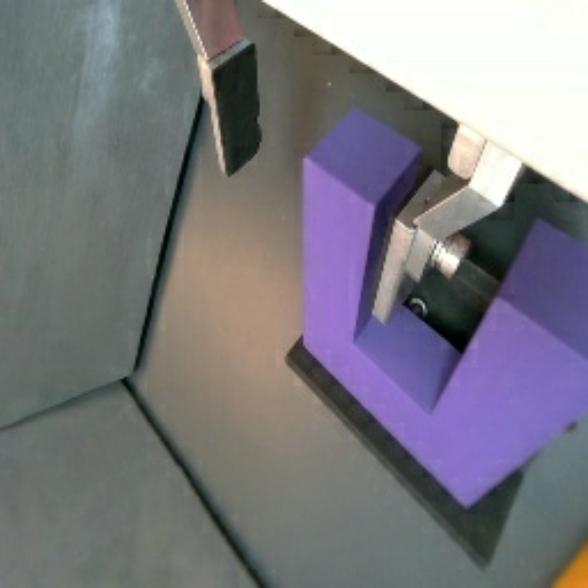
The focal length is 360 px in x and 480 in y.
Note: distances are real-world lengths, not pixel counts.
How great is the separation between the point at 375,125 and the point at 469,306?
91mm

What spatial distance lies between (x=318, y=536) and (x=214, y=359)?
125mm

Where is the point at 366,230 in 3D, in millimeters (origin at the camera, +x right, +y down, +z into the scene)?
(27, -16, 121)

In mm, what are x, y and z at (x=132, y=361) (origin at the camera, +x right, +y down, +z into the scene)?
(-145, 48, 333)

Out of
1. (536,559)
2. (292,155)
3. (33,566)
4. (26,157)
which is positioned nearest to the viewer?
(536,559)

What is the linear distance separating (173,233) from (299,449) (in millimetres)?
168

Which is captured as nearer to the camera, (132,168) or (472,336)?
(472,336)

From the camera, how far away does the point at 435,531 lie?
0.203m

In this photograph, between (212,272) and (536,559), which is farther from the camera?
(212,272)

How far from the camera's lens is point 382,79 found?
0.201m

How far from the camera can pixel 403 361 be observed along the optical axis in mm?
160

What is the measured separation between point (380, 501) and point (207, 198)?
202mm

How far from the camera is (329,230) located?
136 millimetres

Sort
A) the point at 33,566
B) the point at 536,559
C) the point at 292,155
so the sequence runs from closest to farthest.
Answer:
the point at 536,559 → the point at 292,155 → the point at 33,566

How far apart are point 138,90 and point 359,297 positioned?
0.695 feet

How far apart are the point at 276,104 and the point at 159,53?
0.091 meters

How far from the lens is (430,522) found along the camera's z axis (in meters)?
0.204

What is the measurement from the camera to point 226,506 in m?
0.293

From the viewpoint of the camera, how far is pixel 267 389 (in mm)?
261

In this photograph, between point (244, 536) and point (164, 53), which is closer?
point (164, 53)

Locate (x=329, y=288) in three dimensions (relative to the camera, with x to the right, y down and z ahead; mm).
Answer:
(18, -2, 155)

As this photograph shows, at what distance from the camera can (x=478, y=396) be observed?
121 millimetres

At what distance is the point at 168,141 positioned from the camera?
27.3 cm
